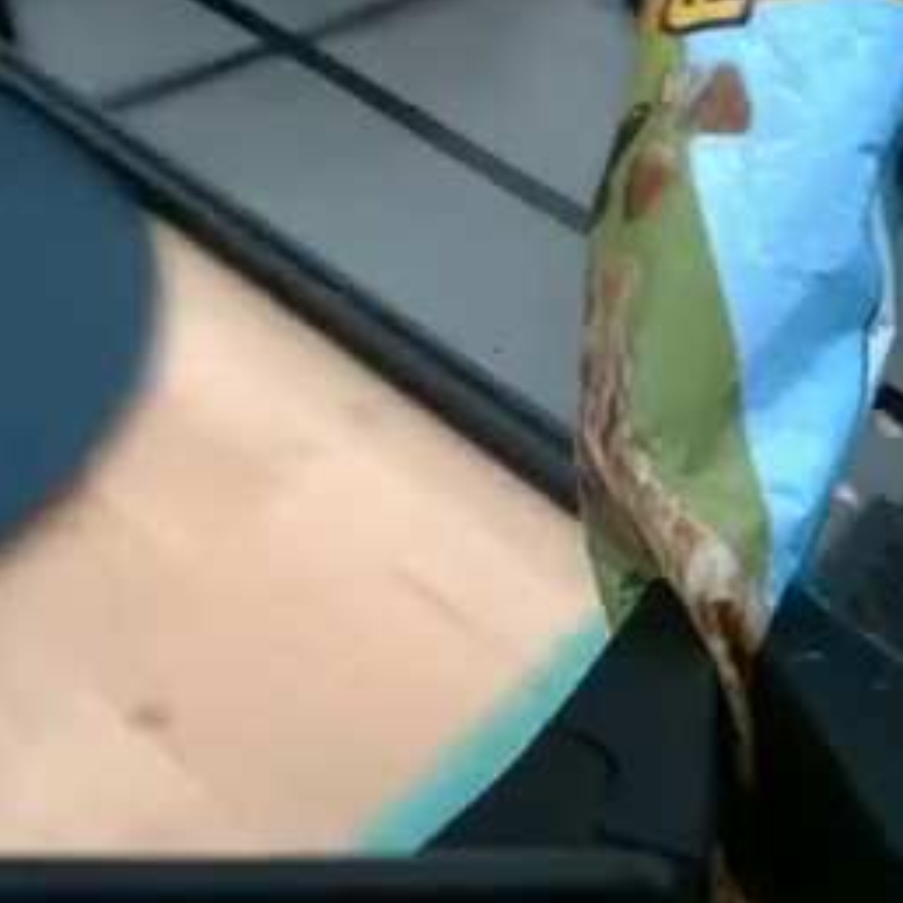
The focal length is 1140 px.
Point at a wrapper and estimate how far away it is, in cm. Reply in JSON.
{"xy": [740, 232], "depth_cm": 9.8}
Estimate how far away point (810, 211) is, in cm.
9.9
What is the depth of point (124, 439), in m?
0.418
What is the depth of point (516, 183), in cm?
206.9
